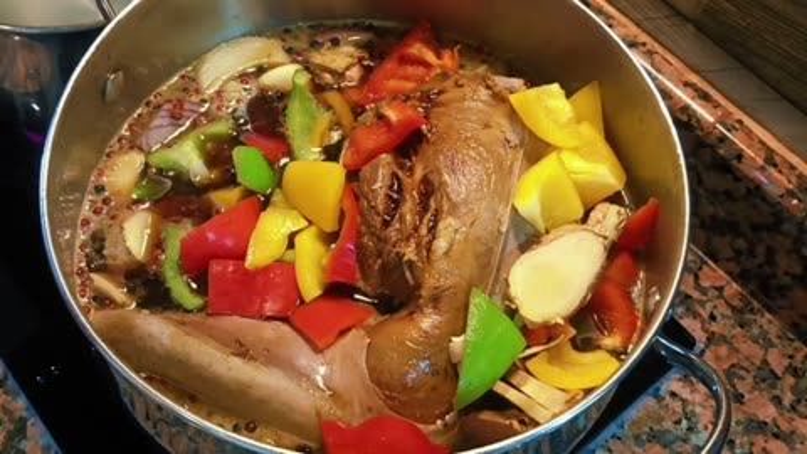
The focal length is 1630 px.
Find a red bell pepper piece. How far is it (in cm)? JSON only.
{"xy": [345, 242], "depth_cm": 68.5}
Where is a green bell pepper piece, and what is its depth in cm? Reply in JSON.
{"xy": [486, 348], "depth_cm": 64.5}
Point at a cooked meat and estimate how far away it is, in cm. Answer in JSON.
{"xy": [436, 236], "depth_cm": 67.1}
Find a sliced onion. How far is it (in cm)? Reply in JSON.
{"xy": [239, 59], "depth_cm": 78.7}
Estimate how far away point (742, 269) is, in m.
0.761
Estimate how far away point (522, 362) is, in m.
0.662
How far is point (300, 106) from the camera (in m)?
0.746
